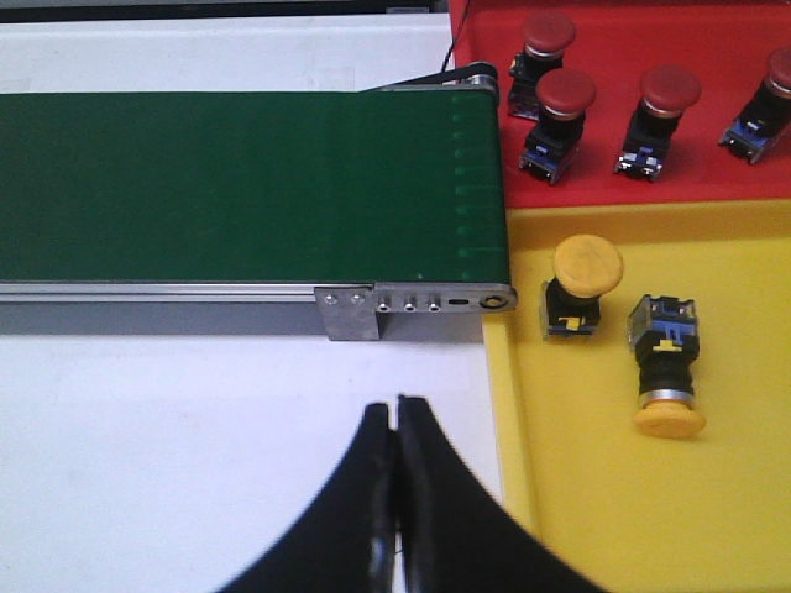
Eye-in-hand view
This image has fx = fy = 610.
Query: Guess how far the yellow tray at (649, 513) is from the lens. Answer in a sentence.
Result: Seen from the camera, the yellow tray at (649, 513) lies at a depth of 13.4 inches.
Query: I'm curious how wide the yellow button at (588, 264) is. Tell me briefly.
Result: The yellow button at (588, 264) measures 1.4 inches across.
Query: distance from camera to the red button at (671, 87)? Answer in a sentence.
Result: Measured from the camera, the red button at (671, 87) is 15.4 inches away.
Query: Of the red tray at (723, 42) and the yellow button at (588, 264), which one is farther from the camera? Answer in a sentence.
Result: Between the red tray at (723, 42) and the yellow button at (588, 264), the one that lies farther from the camera is the red tray.
